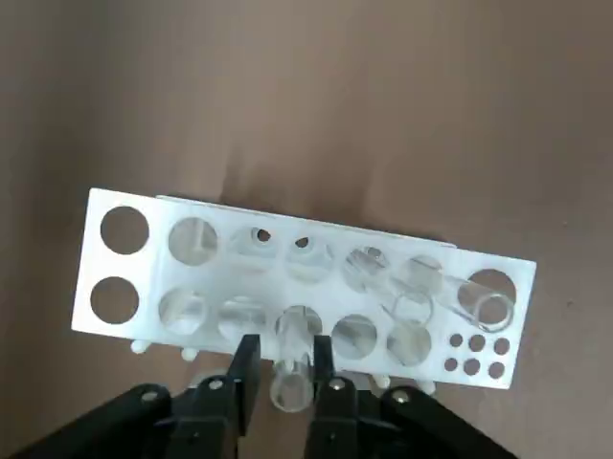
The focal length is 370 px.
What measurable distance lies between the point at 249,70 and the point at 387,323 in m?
0.20

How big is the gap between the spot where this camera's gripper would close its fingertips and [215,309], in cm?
4.1

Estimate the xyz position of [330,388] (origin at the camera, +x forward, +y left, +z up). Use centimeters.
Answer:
(10.7, -0.7, -4.5)

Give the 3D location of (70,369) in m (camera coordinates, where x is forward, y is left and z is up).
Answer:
(0.269, 0.174, -0.099)

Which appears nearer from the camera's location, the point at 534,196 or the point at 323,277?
the point at 323,277

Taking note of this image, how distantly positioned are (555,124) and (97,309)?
368 millimetres

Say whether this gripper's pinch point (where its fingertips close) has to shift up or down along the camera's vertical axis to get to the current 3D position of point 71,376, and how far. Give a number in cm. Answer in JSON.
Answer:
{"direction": "down", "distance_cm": 5.3}

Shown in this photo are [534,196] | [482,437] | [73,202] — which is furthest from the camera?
[534,196]

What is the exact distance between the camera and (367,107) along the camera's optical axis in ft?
0.89

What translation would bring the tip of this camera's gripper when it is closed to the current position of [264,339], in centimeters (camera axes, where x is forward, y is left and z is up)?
(1.7, 1.2, 0.2)

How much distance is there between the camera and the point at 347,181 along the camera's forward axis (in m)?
0.27

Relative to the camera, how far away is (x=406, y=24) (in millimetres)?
268

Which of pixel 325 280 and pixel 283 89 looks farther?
pixel 283 89

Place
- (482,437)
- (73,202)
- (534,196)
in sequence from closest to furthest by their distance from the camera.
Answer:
(482,437) → (73,202) → (534,196)

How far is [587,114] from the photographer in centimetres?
28.2

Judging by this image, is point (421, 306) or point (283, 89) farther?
point (283, 89)

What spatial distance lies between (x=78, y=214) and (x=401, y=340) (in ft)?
0.77

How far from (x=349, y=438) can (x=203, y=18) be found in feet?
0.91

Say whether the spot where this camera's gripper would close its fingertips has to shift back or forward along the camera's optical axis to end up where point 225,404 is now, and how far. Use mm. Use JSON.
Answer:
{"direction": "back", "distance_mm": 55}

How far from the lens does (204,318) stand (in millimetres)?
172

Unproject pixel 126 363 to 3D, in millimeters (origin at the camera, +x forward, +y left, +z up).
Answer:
(271, 133, -95)

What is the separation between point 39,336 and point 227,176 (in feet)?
0.58

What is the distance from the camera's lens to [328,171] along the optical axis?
0.891ft

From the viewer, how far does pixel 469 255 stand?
18.3 cm

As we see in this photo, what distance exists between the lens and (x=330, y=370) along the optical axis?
0.395ft

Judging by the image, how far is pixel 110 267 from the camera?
0.556ft

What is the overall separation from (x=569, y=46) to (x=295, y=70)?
8.16 inches
